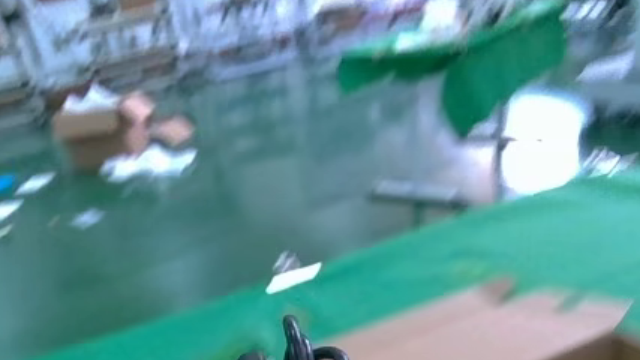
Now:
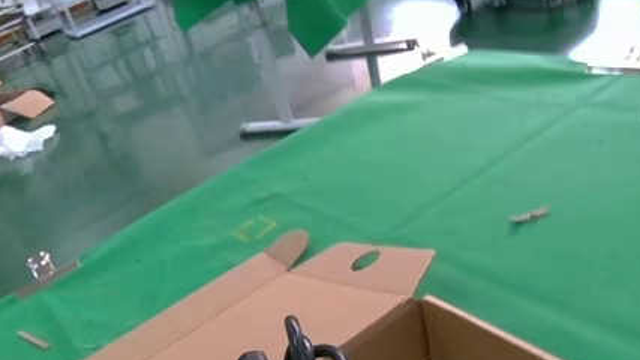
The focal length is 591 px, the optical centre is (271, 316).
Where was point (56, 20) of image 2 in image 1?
[200, 62]
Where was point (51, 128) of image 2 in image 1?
[191, 156]
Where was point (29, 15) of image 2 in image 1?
[180, 55]
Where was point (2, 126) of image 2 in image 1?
[148, 148]
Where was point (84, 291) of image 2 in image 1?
[328, 291]
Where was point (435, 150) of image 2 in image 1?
[609, 239]
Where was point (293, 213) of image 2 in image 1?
[494, 265]
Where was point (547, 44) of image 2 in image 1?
out of view
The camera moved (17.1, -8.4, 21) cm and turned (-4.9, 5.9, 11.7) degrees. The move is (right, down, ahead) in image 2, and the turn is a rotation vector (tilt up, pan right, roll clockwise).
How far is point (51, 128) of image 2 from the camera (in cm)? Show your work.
In image 1: (191, 156)
Lens distortion: small
Without the rotation = (191, 156) rotated by (4.9, -5.9, -11.7) degrees = (87, 123)
Disparity in x = 87 − 51 = 36 px
Pixels from centre = 87 − 271 = -184 px
Depth = (focal length × move right − pixels from centre × move ahead) ÷ disparity = (591 × 17.1 − (-184) × 21) ÷ 36 = (10106.1 − (-3864)) ÷ 36 = 13970.1 ÷ 36 = 388.1 cm
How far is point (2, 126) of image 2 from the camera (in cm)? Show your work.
In image 1: (148, 148)
Lens distortion: small
Without the rotation = (148, 148) rotated by (4.9, -5.9, -11.7) degrees = (40, 123)
Disparity in x = 40 − 2 = 38 px
Pixels from centre = 40 − 271 = -231 px
Depth = (focal length × move right − pixels from centre × move ahead) ÷ disparity = (591 × 17.1 − (-231) × 21) ÷ 38 = (10106.1 − (-4851)) ÷ 38 = 14957.1 ÷ 38 = 393.6 cm
